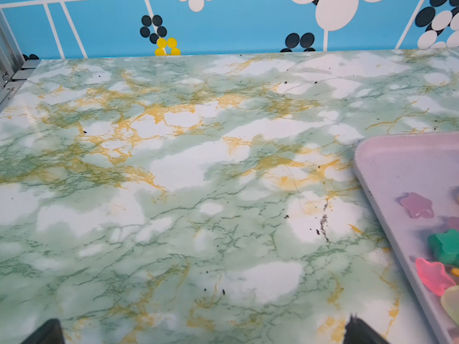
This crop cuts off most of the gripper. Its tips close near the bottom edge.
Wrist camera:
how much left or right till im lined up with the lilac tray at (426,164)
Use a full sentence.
Measured left/right from the fingertips, the lilac tray sits 19.5 centimeters to the right.
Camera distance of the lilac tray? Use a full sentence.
The z-distance from the camera to the lilac tray is 24.4 centimeters.
